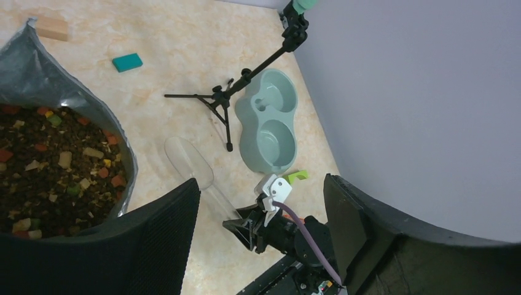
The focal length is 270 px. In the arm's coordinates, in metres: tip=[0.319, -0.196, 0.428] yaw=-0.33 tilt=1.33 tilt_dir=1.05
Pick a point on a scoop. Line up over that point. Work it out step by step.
Scoop: at (188, 162)
Going straight down, the gripper lands at: (118, 231)
Error right in the picture ≈ 0.107 m
Error up in the picture ≈ 0.147 m
Picture right, in the arm's axes = (cos(yaw), sin(yaw)) = (cos(-0.33), sin(-0.33)) = (0.946, -0.324)
Picture up, in the arm's axes = (-sin(yaw), cos(yaw)) = (0.324, 0.946)
Move = error right × picture right + error up × picture up = 0.107 × (0.946, -0.324) + 0.147 × (0.324, 0.946) = (0.149, 0.104) m
New position = tip + move = (0.319, -0.196) + (0.149, 0.104) = (0.468, -0.092) m
Length of the move = √(0.149² + 0.104²) = 0.182 m
Lined up before the move (within 0.02 m)? 0.182 ≥ 0.02, so no
